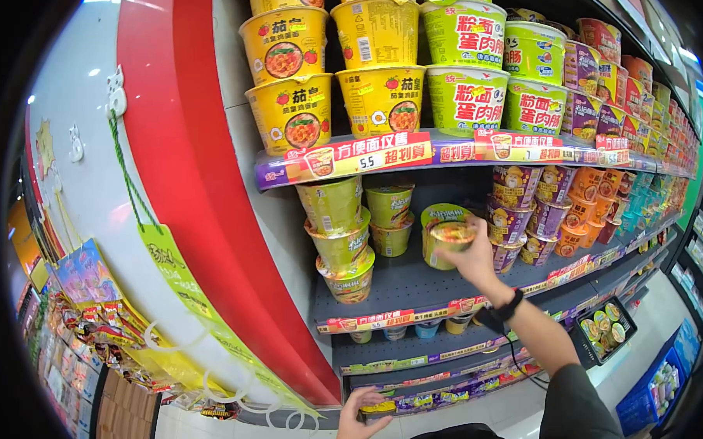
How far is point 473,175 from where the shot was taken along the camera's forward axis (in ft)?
4.02

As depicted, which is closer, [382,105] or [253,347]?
[382,105]

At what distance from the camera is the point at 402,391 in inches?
35.03

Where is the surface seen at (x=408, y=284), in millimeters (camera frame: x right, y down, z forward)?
(145, 165, 577)

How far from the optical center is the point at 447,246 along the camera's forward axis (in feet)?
1.45

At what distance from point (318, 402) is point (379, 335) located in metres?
0.36

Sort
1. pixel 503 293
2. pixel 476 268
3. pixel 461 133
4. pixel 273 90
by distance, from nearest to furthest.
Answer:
1. pixel 273 90
2. pixel 461 133
3. pixel 503 293
4. pixel 476 268

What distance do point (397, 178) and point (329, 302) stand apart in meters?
0.36

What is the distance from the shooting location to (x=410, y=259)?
71.1cm

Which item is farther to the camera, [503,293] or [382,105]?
[503,293]

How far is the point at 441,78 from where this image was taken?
0.924 feet

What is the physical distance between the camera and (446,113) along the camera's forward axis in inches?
12.28

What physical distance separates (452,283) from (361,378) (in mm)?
606

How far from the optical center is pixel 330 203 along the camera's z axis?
0.41 meters

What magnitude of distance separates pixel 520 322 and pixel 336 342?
2.098 feet

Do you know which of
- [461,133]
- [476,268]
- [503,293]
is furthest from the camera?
[476,268]

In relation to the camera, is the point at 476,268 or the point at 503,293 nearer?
the point at 503,293

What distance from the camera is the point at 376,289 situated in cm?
58.4

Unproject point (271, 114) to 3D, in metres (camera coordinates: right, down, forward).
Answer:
(-0.110, -0.140, 0.285)

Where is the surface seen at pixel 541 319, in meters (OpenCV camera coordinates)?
(0.332, 0.174, 0.292)

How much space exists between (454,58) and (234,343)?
581mm

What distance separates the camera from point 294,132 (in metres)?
0.30

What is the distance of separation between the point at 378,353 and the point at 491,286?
483mm
